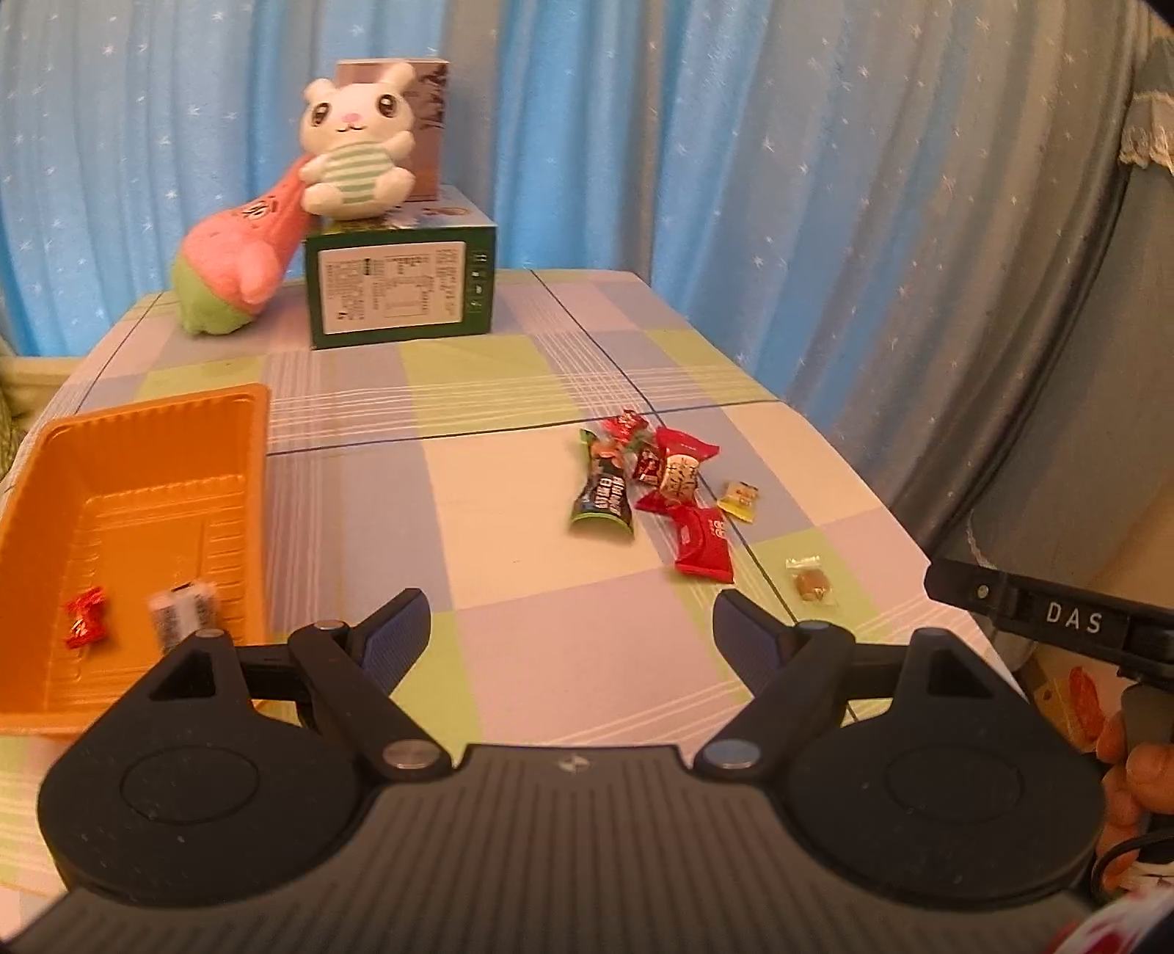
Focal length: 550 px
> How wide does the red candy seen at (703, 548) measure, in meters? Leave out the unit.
0.035
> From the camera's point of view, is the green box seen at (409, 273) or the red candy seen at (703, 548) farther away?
green box
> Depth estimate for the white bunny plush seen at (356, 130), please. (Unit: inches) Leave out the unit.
18.0
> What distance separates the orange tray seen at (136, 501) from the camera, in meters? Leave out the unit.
0.336
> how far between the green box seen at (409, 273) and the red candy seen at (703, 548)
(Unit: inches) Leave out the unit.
15.9
